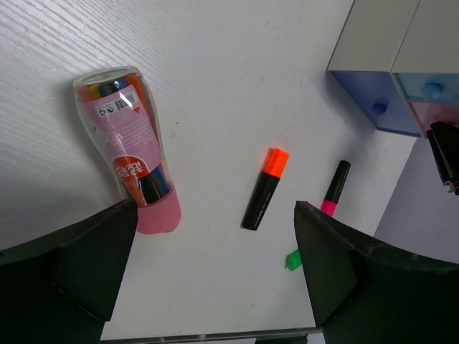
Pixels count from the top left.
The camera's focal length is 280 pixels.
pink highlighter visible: Yes.
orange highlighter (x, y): column 265, row 188
